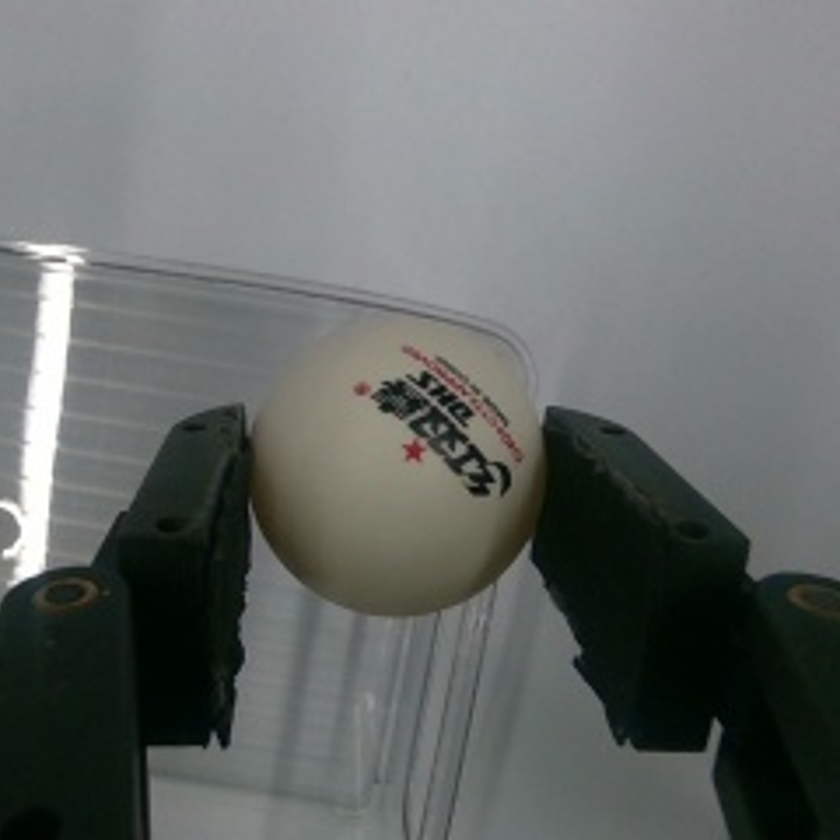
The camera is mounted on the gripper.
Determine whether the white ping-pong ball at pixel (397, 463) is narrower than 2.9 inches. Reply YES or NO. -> YES.
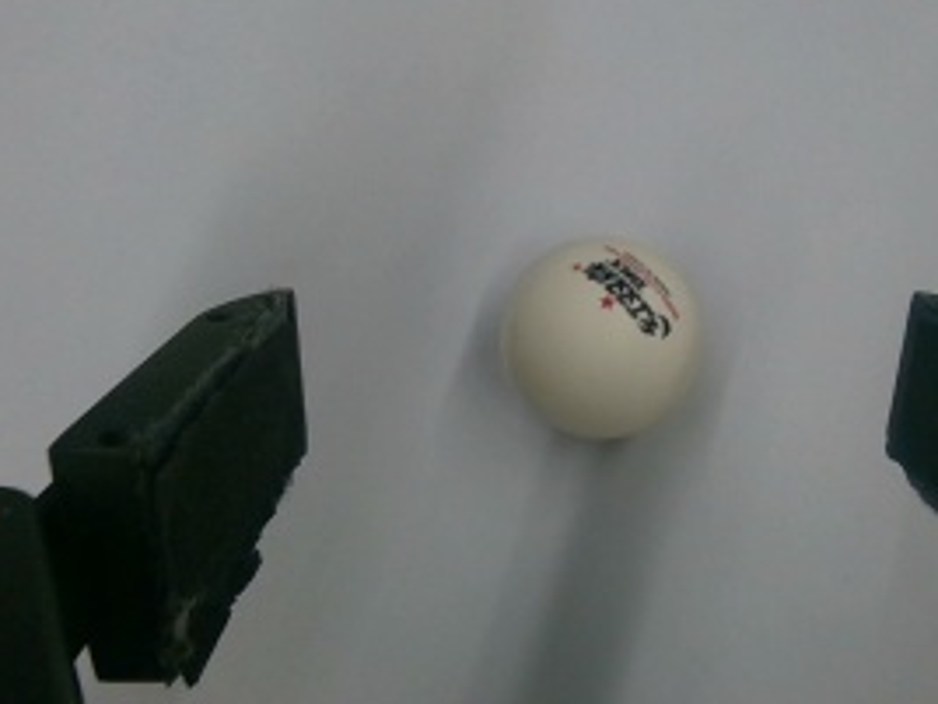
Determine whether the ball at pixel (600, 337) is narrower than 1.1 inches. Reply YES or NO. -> NO.
